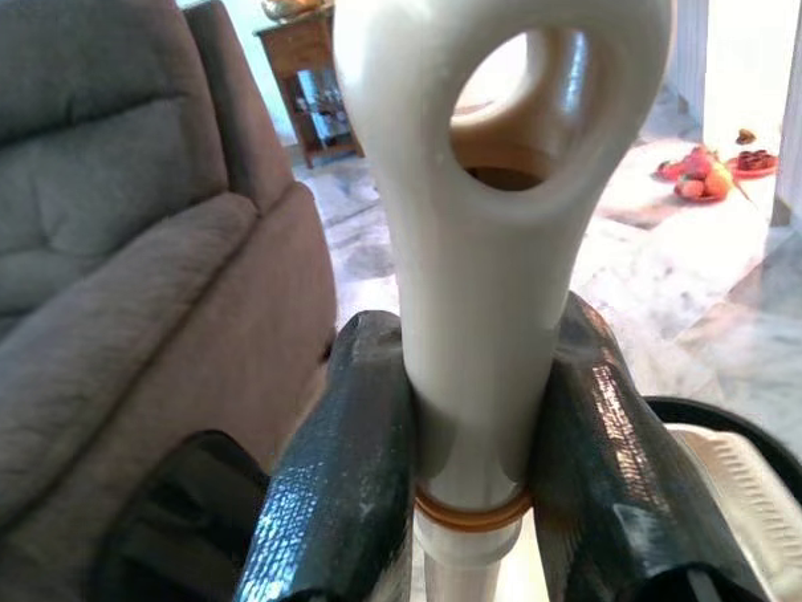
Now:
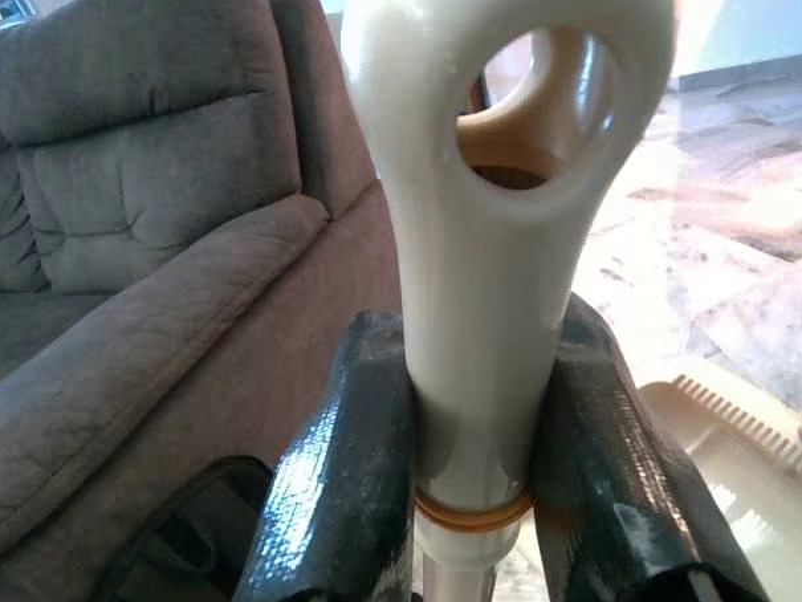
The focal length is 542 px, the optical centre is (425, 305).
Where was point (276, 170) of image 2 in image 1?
[205, 169]
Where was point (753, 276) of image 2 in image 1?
[622, 244]
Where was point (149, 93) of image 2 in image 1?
[66, 101]
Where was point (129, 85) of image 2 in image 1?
[44, 93]
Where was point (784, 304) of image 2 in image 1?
[648, 262]
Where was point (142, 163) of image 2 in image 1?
[63, 171]
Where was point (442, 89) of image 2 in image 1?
moved
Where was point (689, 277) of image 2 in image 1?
hidden
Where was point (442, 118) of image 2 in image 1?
moved
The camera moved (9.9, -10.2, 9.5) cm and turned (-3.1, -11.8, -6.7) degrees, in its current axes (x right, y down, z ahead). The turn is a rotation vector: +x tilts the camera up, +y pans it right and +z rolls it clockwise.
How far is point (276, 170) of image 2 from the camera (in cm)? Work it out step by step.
In image 1: (205, 169)
Lens distortion: small
Corrected for the turn = (205, 169) rotated by (3.1, 11.8, 6.7) degrees = (342, 128)
Disparity in x = 342 - 276 = 66 px
Pixels from centre = 342 - 425 = -83 px
Depth = (focal length × move right - pixels from centre × move ahead) / disparity = (542 × 9.9 - (-83) × 9.5) / 66 = (5365.8 - (-788.5)) / 66 = 6154.3 / 66 = 93.2 cm
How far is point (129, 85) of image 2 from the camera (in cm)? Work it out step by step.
In image 1: (44, 93)
Lens distortion: small
Corrected for the turn = (44, 93) rotated by (3.1, 11.8, 6.7) degrees = (210, 50)
Disparity in x = 210 - 129 = 81 px
Pixels from centre = 210 - 425 = -215 px
Depth = (focal length × move right - pixels from centre × move ahead) / disparity = (542 × 9.9 - (-215) × 9.5) / 81 = (5365.8 - (-2042.5)) / 81 = 7408.3 / 81 = 91.5 cm
